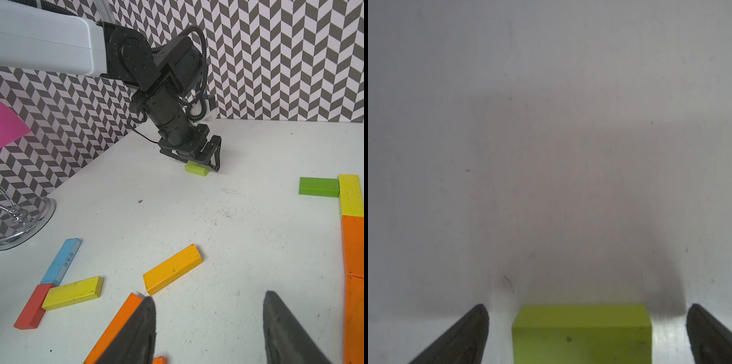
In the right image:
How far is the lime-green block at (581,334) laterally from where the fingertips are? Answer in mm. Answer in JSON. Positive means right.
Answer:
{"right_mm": 2}
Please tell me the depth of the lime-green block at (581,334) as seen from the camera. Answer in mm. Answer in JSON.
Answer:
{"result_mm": 85}
